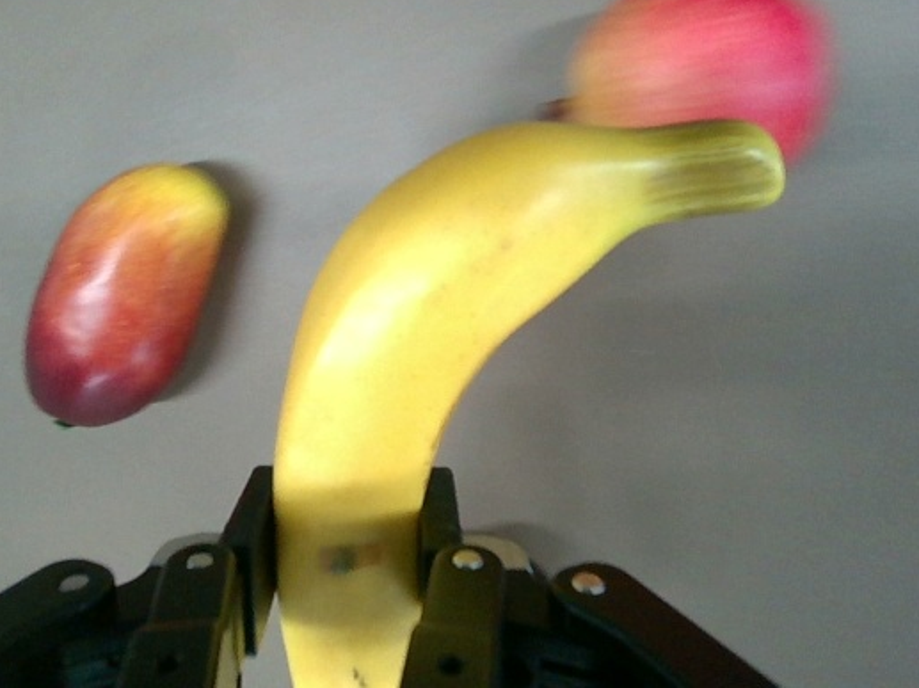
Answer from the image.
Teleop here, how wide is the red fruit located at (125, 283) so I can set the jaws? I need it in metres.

Roughly 0.061 m.

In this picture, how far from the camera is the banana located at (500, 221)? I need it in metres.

Roughly 0.127 m.

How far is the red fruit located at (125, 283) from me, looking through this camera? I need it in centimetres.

Roughly 26.5 cm.

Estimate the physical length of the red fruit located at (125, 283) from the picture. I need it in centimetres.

Roughly 11.5 cm.

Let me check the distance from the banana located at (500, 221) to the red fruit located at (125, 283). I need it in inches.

Roughly 7.3 in.

